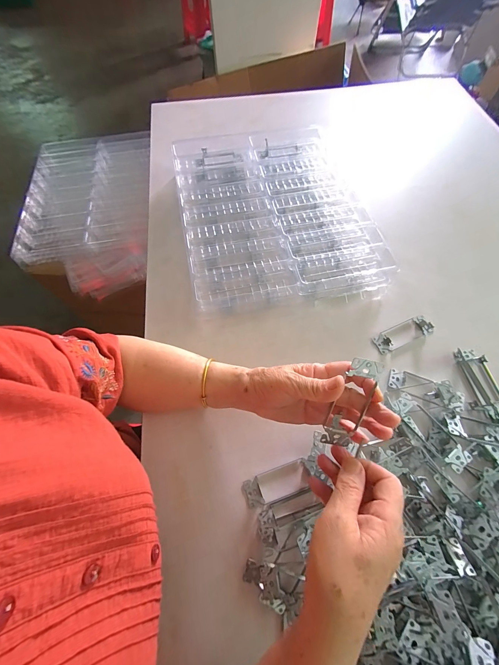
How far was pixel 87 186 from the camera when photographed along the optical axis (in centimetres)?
71.0

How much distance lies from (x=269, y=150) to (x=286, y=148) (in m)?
0.037

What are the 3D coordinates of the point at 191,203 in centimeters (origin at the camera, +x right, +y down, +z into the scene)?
(-11.6, -25.7, 53.3)

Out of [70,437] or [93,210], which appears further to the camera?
[93,210]

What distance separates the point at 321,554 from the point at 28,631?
0.199 meters

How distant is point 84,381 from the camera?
29.1 cm

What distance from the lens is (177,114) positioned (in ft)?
2.422

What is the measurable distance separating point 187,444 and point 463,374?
0.433m

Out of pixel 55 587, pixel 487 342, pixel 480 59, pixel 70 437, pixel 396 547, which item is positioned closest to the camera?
pixel 55 587

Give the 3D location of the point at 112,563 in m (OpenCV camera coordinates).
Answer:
(-0.113, 0.192, 0.214)

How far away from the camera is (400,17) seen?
5.751 ft

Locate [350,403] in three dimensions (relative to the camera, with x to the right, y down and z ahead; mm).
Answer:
(111, 78, 286)

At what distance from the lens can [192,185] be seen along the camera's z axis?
0.551 m

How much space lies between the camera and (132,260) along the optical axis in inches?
26.61

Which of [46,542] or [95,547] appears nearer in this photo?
[46,542]

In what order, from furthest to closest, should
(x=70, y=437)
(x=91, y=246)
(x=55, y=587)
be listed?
(x=91, y=246), (x=70, y=437), (x=55, y=587)

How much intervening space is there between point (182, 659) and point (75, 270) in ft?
2.448

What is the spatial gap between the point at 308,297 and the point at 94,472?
1.210 feet

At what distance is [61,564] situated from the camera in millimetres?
188

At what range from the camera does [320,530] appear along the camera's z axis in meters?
0.211

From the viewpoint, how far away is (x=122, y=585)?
0.215m

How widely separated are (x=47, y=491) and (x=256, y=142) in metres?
0.673
